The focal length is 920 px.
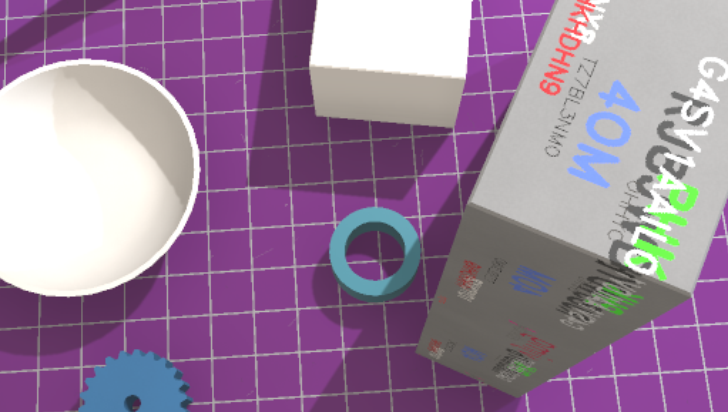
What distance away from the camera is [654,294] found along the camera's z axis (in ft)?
0.760

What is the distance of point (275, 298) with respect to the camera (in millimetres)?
495

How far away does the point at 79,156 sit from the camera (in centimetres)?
51.5

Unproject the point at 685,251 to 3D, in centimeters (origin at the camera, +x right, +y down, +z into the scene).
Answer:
(7.8, 1.1, 22.5)

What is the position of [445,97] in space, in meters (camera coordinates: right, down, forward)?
(0.042, -0.056, 0.483)

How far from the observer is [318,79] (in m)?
0.476

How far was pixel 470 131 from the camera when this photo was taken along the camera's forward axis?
0.522 meters

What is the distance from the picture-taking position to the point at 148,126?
1.678 ft

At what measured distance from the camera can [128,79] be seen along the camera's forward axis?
502 millimetres

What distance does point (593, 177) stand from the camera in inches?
9.08

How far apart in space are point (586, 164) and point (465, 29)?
0.814ft
